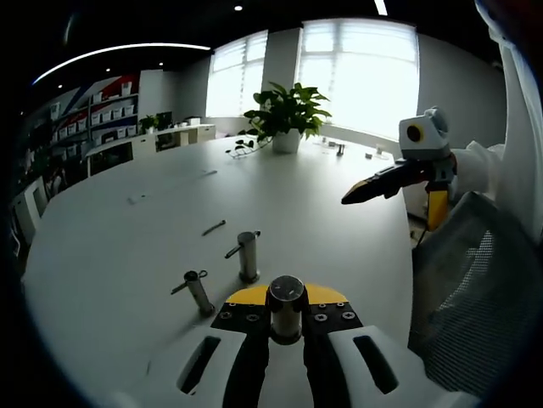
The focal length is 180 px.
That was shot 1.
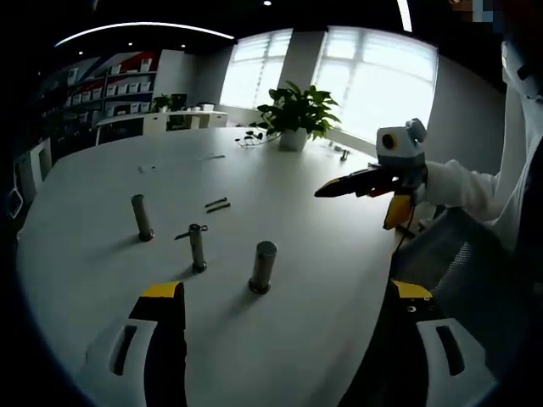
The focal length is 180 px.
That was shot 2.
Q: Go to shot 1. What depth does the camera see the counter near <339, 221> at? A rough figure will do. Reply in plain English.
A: By my estimate, the counter near <339, 221> is 34 cm from the camera.
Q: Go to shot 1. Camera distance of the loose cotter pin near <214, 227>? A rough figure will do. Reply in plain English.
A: The loose cotter pin near <214, 227> is at a depth of 29 cm.
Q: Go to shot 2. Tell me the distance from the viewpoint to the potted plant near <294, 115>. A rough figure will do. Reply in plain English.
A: The camera is separated from the potted plant near <294, 115> by 76 cm.
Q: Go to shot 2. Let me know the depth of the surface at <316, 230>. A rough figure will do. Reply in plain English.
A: From where the picture was taken, the surface at <316, 230> is about 32 cm away.
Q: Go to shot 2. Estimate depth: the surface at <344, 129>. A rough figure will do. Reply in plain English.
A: The distance between the lens and the surface at <344, 129> is 230 cm.
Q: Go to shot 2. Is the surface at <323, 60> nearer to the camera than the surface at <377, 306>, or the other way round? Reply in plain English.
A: Looking at the surface at <377, 306> and the surface at <323, 60>, what sits nearer the lens is the surface at <377, 306>.
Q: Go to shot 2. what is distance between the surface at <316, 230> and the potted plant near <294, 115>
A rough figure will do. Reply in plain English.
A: Measured point to point, the surface at <316, 230> and the potted plant near <294, 115> are 65 cm apart.
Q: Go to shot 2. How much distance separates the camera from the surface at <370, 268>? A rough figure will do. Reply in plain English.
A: The distance from the camera to the surface at <370, 268> is 26 cm.
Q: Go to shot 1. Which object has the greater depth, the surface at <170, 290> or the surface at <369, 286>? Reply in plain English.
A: Looking at the surface at <170, 290> and the surface at <369, 286>, the one further back is the surface at <369, 286>.
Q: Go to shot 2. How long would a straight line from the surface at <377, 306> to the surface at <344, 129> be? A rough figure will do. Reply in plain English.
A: The direct distance between the surface at <377, 306> and the surface at <344, 129> works out to 256 cm.
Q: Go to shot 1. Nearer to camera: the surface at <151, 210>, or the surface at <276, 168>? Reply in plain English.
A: For the surface at <151, 210> versus the surface at <276, 168>, closer to the camera is the surface at <151, 210>.
